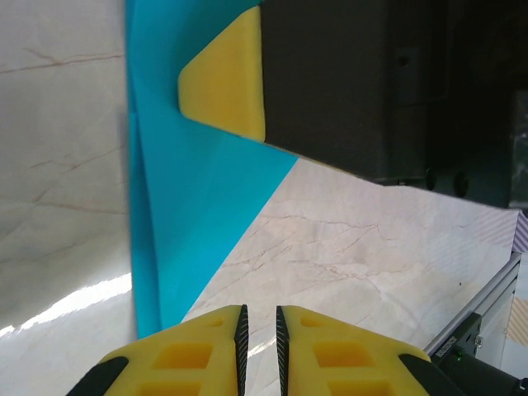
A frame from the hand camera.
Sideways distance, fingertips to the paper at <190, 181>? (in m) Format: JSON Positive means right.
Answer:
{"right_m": -0.027}
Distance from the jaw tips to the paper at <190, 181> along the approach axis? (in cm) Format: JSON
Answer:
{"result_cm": 4.6}
